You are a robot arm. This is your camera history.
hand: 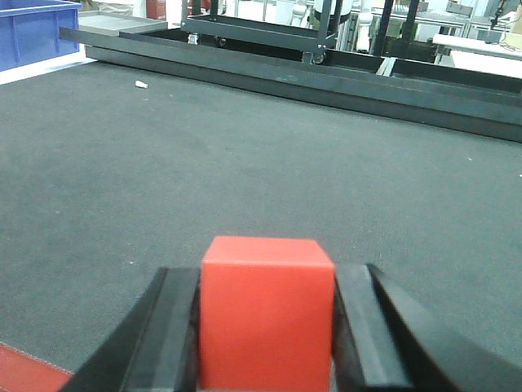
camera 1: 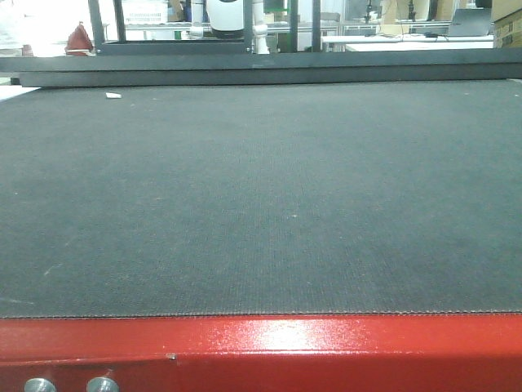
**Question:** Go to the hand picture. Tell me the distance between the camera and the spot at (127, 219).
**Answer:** 54.0 cm

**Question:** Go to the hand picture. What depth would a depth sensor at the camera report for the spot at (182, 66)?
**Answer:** 114.3 cm

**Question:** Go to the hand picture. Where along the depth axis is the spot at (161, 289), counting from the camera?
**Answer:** 10.0 cm

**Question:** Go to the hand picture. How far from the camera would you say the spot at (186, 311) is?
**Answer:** 9.2 cm

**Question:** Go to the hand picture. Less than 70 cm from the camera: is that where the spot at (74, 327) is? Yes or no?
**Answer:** Yes

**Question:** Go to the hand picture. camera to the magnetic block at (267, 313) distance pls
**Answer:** 10.5 cm

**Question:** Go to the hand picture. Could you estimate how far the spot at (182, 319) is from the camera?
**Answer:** 8.8 cm

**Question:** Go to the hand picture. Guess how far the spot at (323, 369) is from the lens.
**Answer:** 10.7 cm

